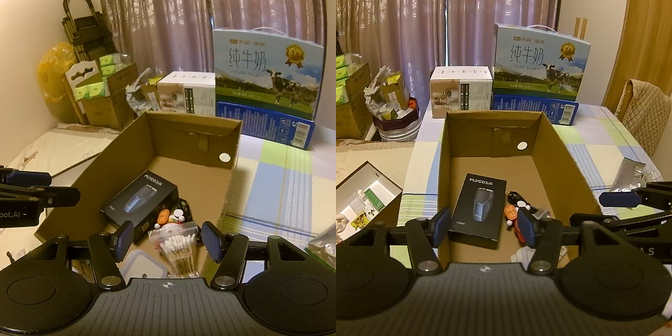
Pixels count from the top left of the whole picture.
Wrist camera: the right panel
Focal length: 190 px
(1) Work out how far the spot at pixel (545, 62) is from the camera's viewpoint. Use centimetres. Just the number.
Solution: 46.8
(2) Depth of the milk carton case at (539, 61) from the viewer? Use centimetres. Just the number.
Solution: 46.7
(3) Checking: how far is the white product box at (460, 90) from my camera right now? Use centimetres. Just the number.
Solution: 50.8
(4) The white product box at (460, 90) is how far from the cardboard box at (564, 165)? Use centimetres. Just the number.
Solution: 36.1
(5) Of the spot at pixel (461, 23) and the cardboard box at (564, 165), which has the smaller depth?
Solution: cardboard box at (564, 165)
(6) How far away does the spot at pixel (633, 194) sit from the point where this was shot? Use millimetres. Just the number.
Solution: 187
